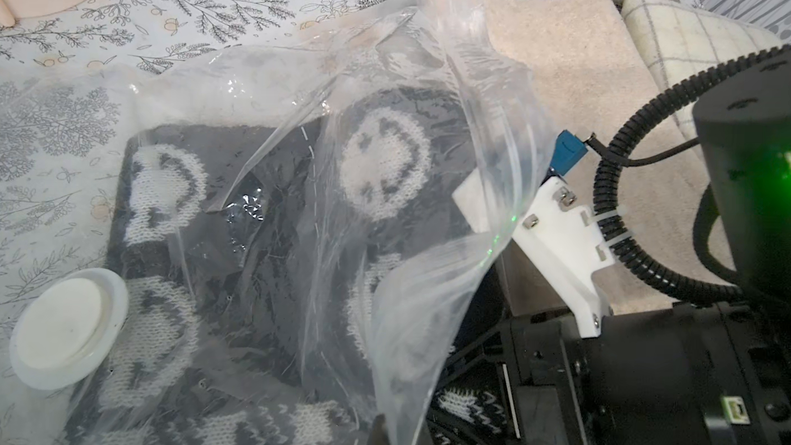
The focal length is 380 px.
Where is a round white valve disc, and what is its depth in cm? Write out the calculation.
Pixel: (66, 328)
Endpoints: (38, 296), (103, 361)
Size in the image = √((103 − 38)² + (361 − 296)²) = 92 px
Actual size ≈ 4.7 cm
Depth = focal length × actual size ÷ size in the image = 380 × 4.7 ÷ 92 = 19.4 cm
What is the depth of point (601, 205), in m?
0.173
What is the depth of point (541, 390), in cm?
13.4
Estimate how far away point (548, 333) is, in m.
0.137
